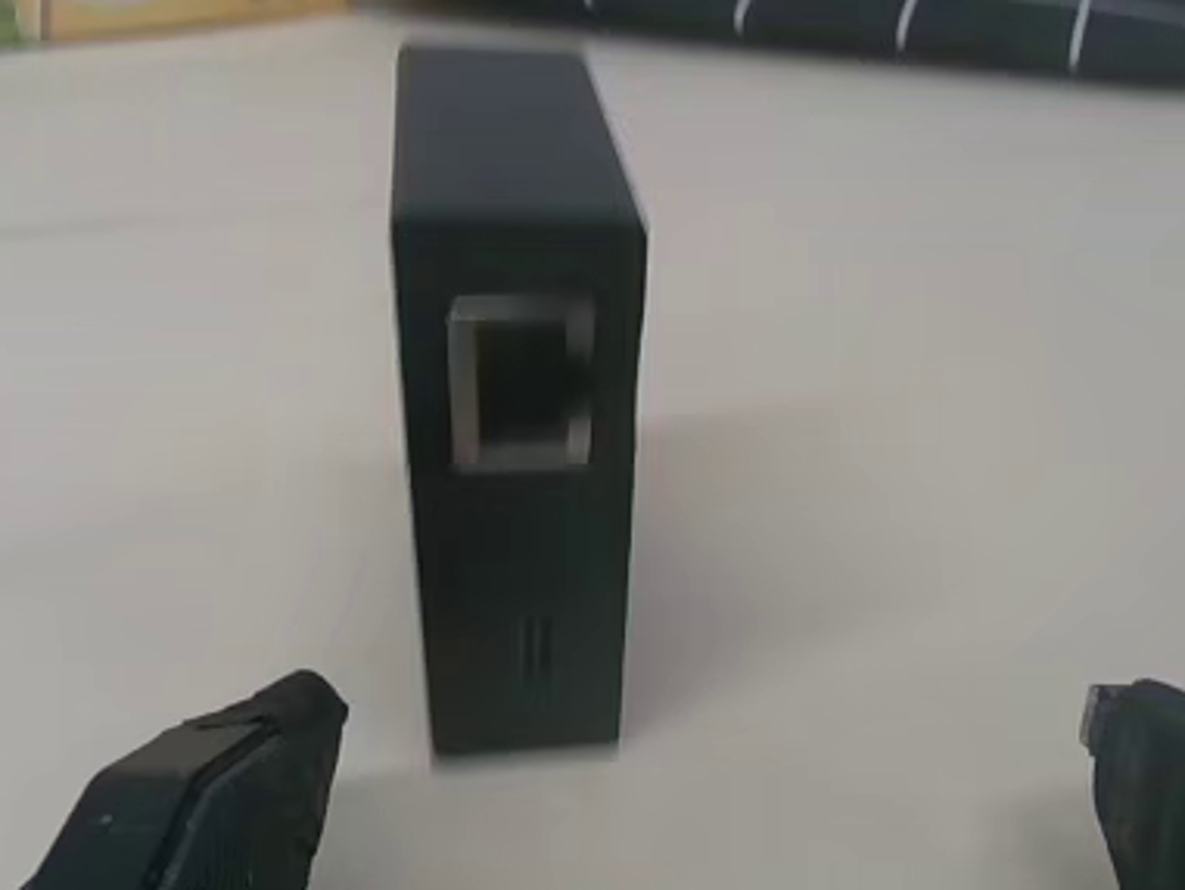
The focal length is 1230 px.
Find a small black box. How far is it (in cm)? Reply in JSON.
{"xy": [517, 206], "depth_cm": 8.5}
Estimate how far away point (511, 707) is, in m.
0.12
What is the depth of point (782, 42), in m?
0.29
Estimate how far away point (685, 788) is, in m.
0.11
